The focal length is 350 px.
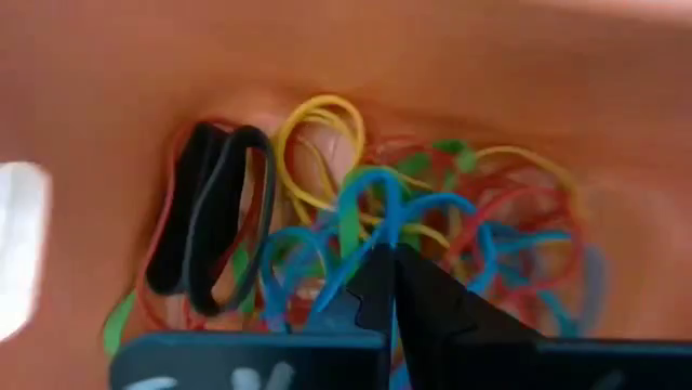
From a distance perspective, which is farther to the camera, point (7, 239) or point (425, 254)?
point (425, 254)

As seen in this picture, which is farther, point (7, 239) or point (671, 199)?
point (671, 199)

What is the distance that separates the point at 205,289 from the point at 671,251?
0.151 m

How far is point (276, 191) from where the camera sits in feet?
0.418

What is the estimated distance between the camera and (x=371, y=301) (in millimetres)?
68

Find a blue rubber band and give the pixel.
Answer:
(373, 195)

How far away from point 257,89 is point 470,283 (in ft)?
0.322

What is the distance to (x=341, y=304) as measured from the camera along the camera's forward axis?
0.067 meters

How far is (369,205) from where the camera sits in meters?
0.121

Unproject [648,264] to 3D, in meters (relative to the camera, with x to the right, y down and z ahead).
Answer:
(0.097, 0.021, 0.113)

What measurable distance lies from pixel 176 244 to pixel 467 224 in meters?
0.097

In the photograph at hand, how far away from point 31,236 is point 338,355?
97mm

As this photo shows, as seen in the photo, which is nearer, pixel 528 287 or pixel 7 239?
pixel 7 239

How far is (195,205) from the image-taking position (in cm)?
11.3

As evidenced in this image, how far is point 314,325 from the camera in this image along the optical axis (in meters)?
0.060

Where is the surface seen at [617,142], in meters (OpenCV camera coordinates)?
(0.086, -0.018, 0.111)

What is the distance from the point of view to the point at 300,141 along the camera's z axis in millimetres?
126

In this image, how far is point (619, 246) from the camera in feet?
0.372
